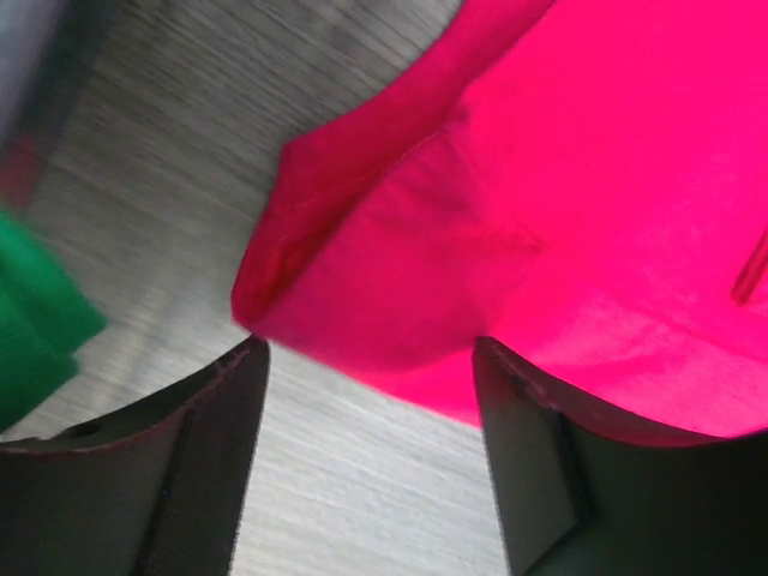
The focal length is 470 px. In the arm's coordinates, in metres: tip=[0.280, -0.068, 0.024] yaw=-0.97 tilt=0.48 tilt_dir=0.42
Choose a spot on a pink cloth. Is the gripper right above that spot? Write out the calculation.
Pink cloth: at (550, 191)
Spot straight below the gripper: (374, 347)
Error right in the image: about 0.053 m
Error up in the image: about 0.047 m
Image right, in the arm's axes = (cos(yaw), sin(yaw)) = (cos(-0.97), sin(-0.97)) = (0.565, -0.825)
Image up, in the arm's axes = (-sin(yaw), cos(yaw)) = (0.825, 0.565)
Move = error right * image right + error up * image up = 0.053 * (0.565, -0.825) + 0.047 * (0.825, 0.565) = (0.069, -0.017) m
New position = tip + move = (0.280, -0.068) + (0.069, -0.017) = (0.349, -0.085) m
Length of the move = sqrt(0.069^2 + (-0.017)^2) = 0.071 m
Lined up (within 0.02 m)? 0.071 >= 0.02, so no
